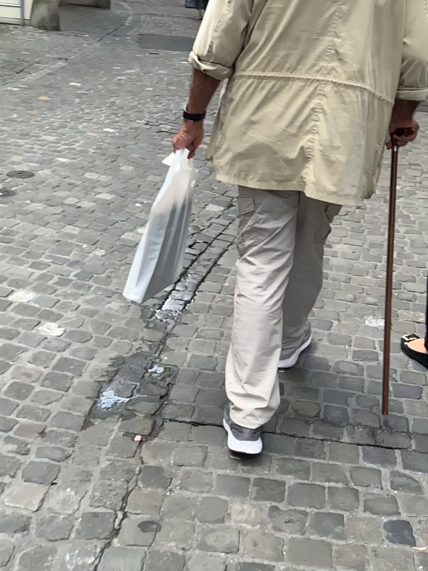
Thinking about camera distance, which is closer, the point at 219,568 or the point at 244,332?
the point at 219,568

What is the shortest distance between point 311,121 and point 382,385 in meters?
1.04

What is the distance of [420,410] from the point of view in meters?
2.39

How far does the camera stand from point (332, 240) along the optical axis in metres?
3.86

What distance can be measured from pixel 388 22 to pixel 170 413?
1283 millimetres

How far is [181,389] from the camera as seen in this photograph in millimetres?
2463

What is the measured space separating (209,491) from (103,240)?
187 cm

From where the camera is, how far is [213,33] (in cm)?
190

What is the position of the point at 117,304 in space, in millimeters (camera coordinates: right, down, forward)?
(-382, 75, 2989)

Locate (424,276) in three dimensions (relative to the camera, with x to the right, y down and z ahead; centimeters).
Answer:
(71, -3, 254)

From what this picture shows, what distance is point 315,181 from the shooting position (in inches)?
74.3

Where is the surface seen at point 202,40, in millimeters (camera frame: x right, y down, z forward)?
(-30, -631, 1920)

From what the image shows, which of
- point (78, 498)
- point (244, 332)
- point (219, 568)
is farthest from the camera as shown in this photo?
point (244, 332)

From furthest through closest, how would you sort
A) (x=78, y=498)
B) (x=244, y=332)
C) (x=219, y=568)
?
(x=244, y=332) → (x=78, y=498) → (x=219, y=568)

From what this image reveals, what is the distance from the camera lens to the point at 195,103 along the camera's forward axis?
201 cm

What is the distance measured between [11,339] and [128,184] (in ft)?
6.55

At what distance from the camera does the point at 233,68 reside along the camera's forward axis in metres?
1.96

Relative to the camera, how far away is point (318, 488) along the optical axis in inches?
79.6

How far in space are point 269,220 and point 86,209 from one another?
2099mm

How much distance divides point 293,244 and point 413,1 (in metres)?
0.70

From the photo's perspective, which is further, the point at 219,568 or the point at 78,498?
the point at 78,498

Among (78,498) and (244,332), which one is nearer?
(78,498)

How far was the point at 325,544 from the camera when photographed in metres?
1.83
